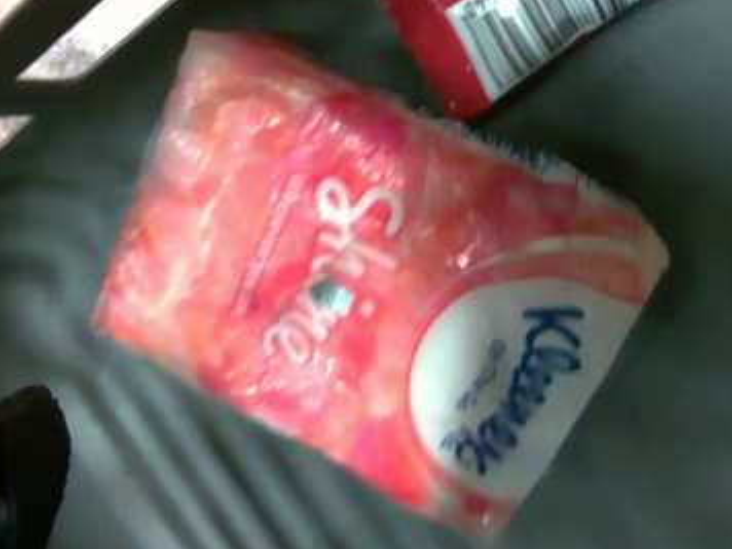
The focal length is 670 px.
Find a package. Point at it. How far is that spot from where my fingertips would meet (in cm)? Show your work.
Where the fingertips would meet: at (406, 420), depth ≈ 9.5 cm
Package: at (385, 278), depth ≈ 9.2 cm
Forward = object depth - fingertip depth = 9.2 - 9.5 = -0.3 cm
Right of the fingertips ≈ -0.3 cm
Down from the fingertips ≈ -2.1 cm
Total distance = √(forward² + right² + down²) = √((-0.3)² + (-0.3)² + (-2.1)²) = 2.1 cm
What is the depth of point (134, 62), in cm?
10.8
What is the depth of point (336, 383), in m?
0.098
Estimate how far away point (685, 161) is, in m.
0.106
